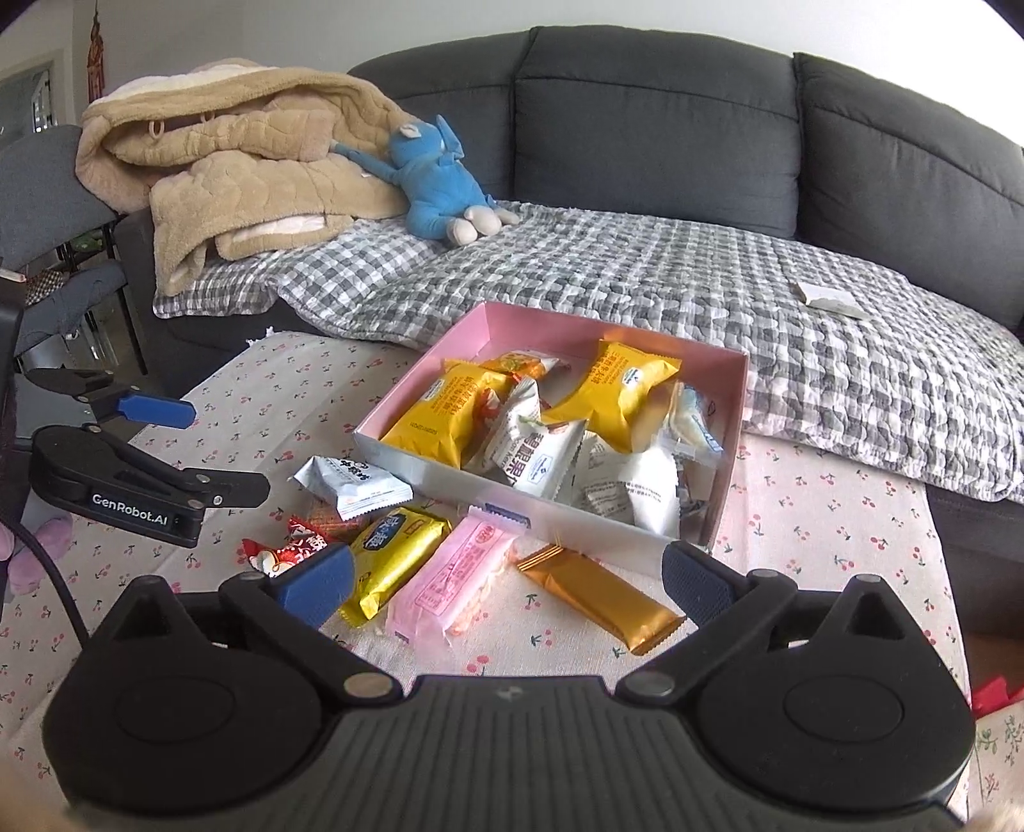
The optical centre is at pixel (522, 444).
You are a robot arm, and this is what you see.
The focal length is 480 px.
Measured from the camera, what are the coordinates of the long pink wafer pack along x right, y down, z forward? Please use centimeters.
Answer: -3.8, 9.2, 24.0
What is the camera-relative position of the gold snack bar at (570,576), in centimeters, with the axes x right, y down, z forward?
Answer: 3.7, 8.4, 27.2
